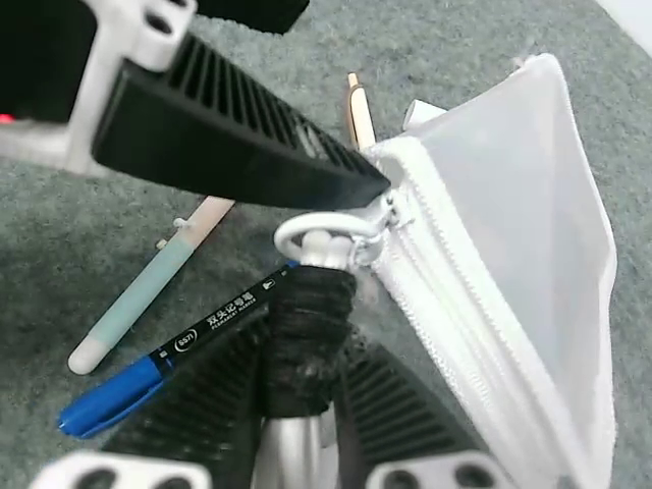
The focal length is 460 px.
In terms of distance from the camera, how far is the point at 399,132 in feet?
0.948

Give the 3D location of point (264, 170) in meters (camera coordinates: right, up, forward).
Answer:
(-0.015, 0.015, 0.093)

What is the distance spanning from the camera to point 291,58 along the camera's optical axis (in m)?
0.293

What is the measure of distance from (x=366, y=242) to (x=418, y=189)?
2.5cm

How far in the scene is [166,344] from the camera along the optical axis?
199 millimetres

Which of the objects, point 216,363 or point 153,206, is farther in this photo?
point 153,206

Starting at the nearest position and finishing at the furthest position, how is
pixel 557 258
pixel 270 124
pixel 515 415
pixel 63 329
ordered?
pixel 270 124 → pixel 515 415 → pixel 63 329 → pixel 557 258

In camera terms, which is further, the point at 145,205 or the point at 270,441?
the point at 145,205

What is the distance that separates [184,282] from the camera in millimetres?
218

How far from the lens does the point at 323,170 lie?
0.326 feet

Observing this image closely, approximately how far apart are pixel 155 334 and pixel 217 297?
3.1 centimetres

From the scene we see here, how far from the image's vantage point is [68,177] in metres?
0.226

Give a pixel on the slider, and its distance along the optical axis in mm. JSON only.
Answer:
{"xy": [392, 207], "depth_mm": 132}

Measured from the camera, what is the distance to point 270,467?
0.098 m

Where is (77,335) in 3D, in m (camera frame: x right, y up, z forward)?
(-0.112, -0.039, 0.200)

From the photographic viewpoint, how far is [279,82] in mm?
283

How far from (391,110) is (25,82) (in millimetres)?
238

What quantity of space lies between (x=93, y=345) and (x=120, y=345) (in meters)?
0.014
